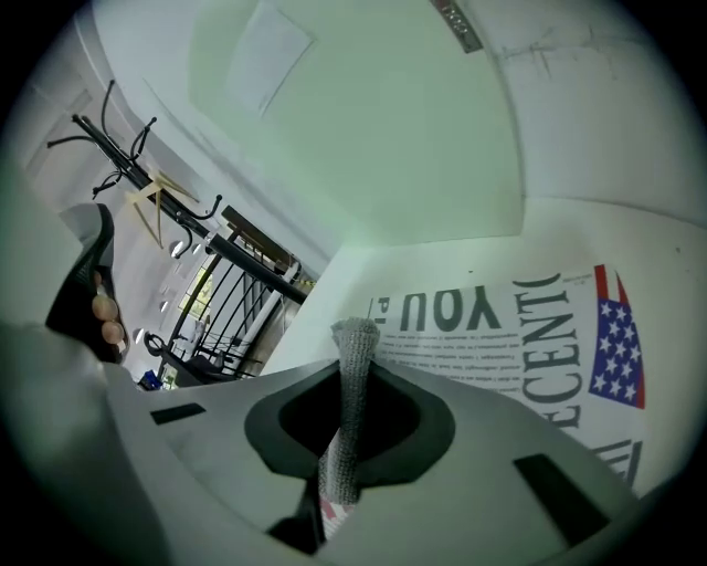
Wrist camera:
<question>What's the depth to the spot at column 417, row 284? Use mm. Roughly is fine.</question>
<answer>I'd say 159mm.</answer>
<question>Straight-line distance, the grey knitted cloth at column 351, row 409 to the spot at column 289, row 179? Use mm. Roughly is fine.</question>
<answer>About 231mm apart.</answer>
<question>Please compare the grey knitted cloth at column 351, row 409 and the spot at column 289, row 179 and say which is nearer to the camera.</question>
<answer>Going with the grey knitted cloth at column 351, row 409.</answer>
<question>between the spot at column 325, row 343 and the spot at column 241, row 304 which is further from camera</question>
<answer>The farther one is the spot at column 241, row 304.</answer>
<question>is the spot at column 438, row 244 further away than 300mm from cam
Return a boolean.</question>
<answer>False</answer>
